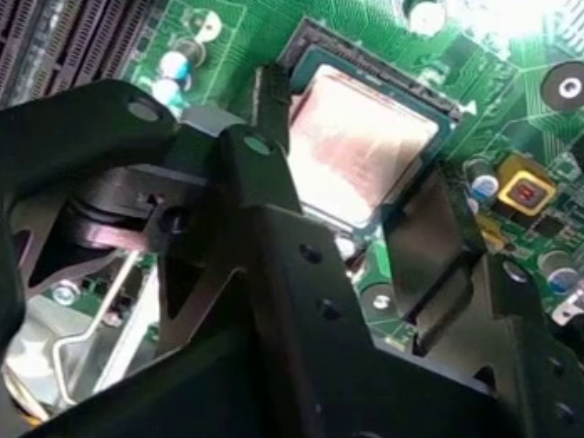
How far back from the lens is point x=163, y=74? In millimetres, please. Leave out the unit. 143
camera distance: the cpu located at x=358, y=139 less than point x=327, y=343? no
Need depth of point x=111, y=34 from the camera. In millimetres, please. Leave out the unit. 139
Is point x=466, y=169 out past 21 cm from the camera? no
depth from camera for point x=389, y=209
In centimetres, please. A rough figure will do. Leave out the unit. 16
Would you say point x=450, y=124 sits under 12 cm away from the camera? no
